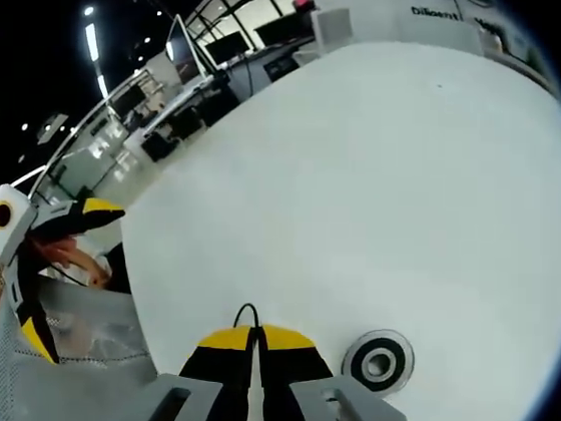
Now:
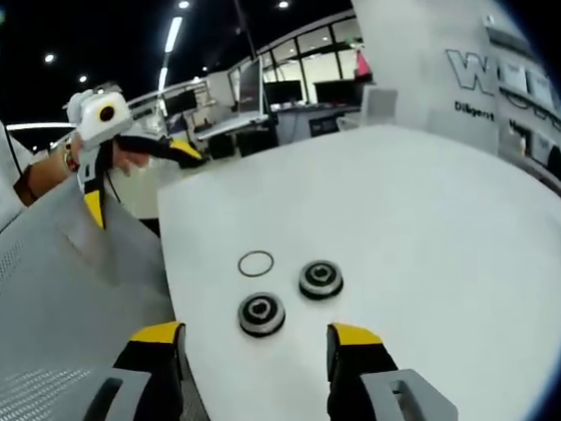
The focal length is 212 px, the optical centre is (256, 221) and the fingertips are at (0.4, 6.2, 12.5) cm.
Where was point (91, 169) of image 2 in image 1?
[17, 290]
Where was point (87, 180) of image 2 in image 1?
[18, 307]
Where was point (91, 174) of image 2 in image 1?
[19, 297]
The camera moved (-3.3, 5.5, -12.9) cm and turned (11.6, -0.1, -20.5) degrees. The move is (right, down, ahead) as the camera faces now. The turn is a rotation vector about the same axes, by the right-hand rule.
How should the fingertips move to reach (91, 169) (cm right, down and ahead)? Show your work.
Same point in image 1: (17, 290)
Lens distortion: too large to triangulate
Depth by eye ≈ 19.8 cm
Right of the camera ≈ -20.3 cm
Down from the camera ≈ -6.4 cm
Offset = (right, down, depth) - fingertips = (-20.3, -6.4, 19.8) - (0.4, 6.2, 12.5) = (-20.7, -12.6, 7.3) cm
Between the fingers? no
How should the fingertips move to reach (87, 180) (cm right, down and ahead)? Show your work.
Same point in image 1: (18, 307)
Lens distortion: too large to triangulate
Depth by eye ≈ 19.0 cm
Right of the camera ≈ -20.0 cm
Down from the camera ≈ -4.8 cm
Offset = (right, down, depth) - fingertips = (-20.0, -4.8, 19.0) - (0.4, 6.2, 12.5) = (-20.4, -11.0, 6.5) cm
Between the fingers? no
